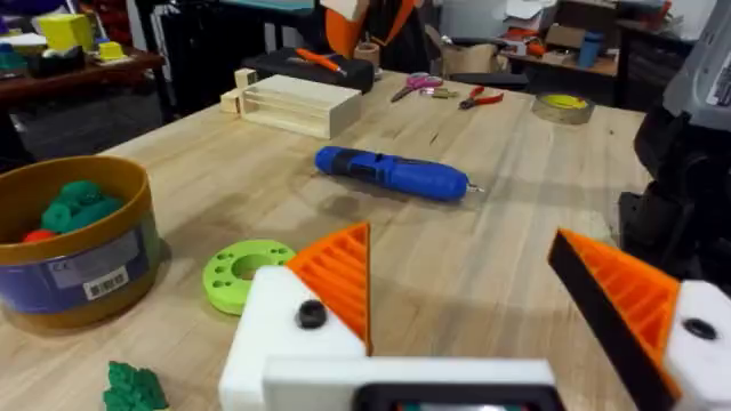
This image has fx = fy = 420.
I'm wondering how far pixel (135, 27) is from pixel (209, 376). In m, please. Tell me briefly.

Between pixel (209, 376) and pixel (135, 27), the distance is 3.254 meters.

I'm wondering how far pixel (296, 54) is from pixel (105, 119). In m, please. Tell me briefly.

Between pixel (105, 119) and pixel (296, 54), the distance is 2.429 meters.

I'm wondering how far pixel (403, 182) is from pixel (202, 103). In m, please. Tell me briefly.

Between pixel (202, 103) and pixel (403, 182), the distance is 2.008 meters.

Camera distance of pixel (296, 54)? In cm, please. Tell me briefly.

Along the camera's viewing axis, pixel (296, 54) is 89.1 centimeters out.

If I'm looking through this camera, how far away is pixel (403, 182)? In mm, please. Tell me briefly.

The range from the camera to pixel (403, 182) is 521 millimeters.

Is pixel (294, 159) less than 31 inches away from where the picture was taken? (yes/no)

Yes.

